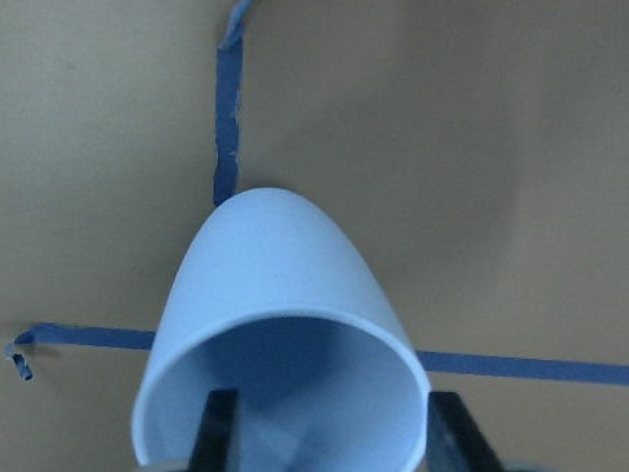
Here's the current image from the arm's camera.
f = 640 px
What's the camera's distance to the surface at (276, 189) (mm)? 258
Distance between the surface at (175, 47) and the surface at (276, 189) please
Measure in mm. 68
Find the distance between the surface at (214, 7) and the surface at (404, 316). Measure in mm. 151
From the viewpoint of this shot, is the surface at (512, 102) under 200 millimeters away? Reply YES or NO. NO
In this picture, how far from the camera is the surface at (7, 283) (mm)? 277
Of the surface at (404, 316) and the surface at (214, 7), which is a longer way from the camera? surface at (404, 316)
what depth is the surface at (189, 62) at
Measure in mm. 240
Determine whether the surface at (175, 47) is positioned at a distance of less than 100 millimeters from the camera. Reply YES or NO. NO
